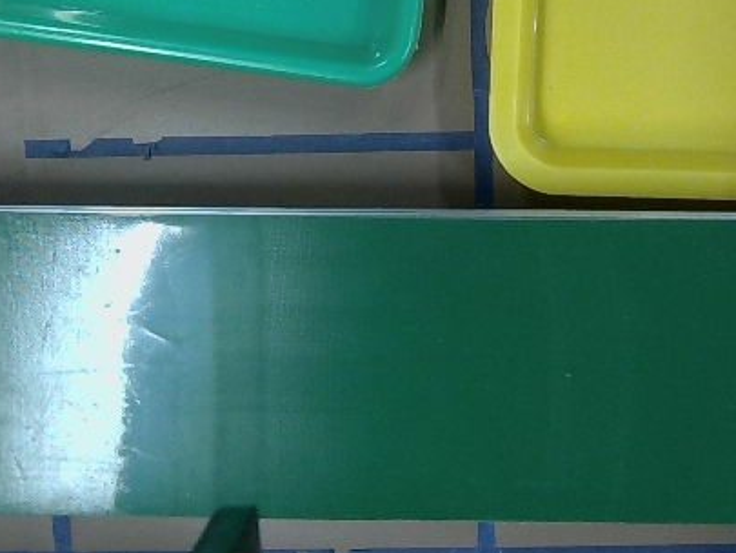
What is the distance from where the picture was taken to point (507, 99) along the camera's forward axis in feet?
1.357

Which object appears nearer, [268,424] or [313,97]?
[268,424]

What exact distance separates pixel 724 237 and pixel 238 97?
0.259 meters

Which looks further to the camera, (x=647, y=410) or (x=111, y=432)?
(x=111, y=432)

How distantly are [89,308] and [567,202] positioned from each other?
246 mm

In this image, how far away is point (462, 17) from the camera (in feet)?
1.432

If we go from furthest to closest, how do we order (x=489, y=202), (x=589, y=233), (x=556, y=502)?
(x=489, y=202) → (x=556, y=502) → (x=589, y=233)

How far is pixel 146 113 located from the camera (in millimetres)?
465

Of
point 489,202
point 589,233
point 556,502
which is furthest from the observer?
point 489,202

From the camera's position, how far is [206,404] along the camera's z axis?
416 mm

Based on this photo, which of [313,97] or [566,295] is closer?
[566,295]

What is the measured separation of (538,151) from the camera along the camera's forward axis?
424 millimetres

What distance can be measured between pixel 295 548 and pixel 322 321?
0.169 meters

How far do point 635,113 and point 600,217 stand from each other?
0.087m

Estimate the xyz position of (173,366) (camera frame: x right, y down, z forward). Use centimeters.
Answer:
(-9.1, 4.2, 41.5)

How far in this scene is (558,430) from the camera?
0.400 metres

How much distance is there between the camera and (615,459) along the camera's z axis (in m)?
0.400

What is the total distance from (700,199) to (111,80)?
31.6 centimetres

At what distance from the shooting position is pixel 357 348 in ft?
1.324

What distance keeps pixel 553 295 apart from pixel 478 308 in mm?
35

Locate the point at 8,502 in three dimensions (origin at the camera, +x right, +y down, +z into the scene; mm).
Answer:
(-173, 109, 436)

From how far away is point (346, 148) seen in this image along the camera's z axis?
1.498 feet

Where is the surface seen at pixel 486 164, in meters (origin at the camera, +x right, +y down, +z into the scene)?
(0.064, -0.060, 0.450)
